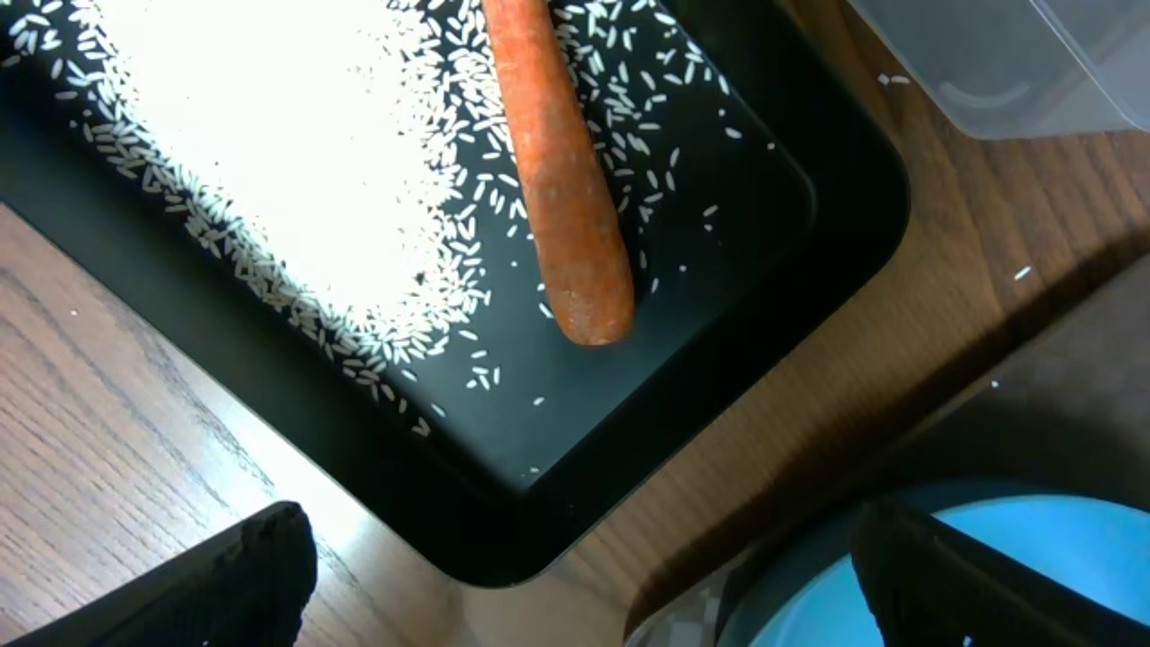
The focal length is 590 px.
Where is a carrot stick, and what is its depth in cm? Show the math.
Location: (572, 216)
Opposite edges: (519, 178), (596, 160)
Size in the image = √((596 − 519)² + (178 − 160)²) = 79 px
Physical size ≈ 2.4 cm
Depth = focal length × physical size / size in the image = 590 × 2.4 / 79 = 17.9 cm
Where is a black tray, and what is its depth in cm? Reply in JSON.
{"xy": [493, 518], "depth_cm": 21.9}
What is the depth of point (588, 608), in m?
0.24
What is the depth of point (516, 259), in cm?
20.3
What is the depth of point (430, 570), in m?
0.23
